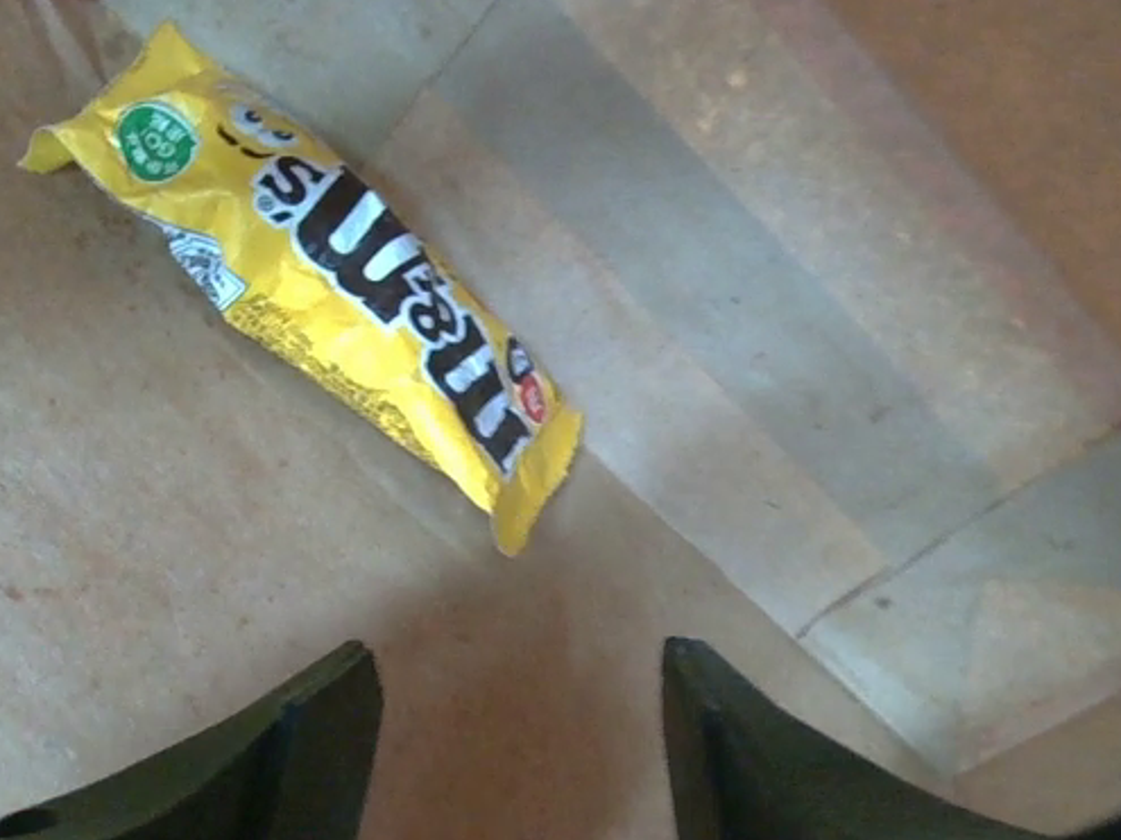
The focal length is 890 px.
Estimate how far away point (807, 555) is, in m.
0.266
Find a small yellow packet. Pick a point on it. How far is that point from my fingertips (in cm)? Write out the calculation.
Where the fingertips would meet: at (517, 659), depth ~ 14.9 cm
Small yellow packet: at (284, 236), depth ~ 18.0 cm
Forward = object depth - fingertip depth = 18.0 - 14.9 = 3.1 cm
Right of the fingertips ~ -4.9 cm
Down from the fingertips ~ -8.2 cm
Distance = sqrt(forward**2 + right**2 + down**2) = sqrt(3.1**2 + (-4.9)**2 + (-8.2)**2) = 10.0 cm
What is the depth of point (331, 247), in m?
0.184
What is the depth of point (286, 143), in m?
0.188
